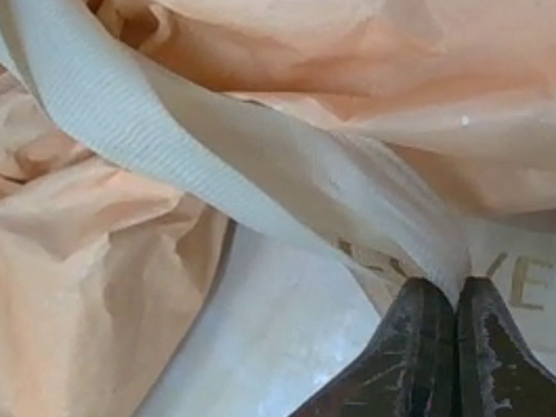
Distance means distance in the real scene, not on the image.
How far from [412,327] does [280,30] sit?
0.157 ft

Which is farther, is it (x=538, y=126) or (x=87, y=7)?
(x=87, y=7)

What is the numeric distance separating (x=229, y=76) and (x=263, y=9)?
0.052 ft

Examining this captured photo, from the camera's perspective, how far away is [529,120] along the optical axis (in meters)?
0.12

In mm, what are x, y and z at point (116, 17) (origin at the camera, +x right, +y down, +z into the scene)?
(-25, -30, 150)

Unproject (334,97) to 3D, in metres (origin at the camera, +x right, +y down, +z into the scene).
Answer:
(0.009, -0.017, 0.136)

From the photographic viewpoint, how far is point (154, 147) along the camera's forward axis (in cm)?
14.5

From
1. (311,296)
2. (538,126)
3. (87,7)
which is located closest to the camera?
(538,126)

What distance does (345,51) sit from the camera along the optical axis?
132 millimetres

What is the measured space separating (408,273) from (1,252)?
0.285ft

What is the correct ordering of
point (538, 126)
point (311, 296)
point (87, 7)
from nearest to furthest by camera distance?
point (538, 126) < point (87, 7) < point (311, 296)

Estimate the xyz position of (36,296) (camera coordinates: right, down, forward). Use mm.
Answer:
(-44, 16, 184)

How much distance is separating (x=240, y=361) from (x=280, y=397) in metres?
0.01

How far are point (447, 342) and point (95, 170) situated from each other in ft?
0.28

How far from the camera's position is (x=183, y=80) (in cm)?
14.3

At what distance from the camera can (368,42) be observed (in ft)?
0.42

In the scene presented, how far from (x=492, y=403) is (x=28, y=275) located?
0.380 feet

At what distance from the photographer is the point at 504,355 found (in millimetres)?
103

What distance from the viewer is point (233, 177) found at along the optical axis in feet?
0.46

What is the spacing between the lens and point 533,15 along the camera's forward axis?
4.51 inches

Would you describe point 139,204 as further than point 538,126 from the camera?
Yes

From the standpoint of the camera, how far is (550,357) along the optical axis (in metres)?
0.17
